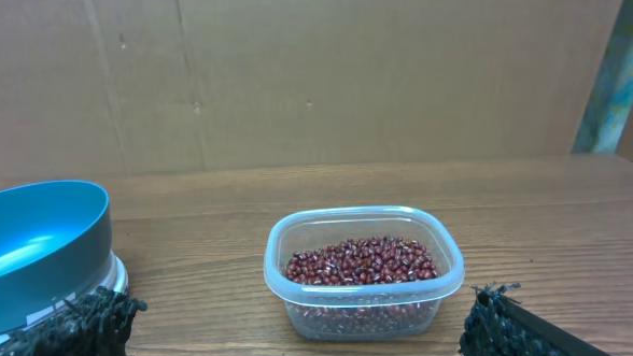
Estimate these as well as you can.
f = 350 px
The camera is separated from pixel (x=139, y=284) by 0.361 m.
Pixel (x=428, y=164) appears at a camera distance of 0.622 m.
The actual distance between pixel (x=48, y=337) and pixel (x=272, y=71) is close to 0.540 m.
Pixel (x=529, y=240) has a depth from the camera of 0.412 m.
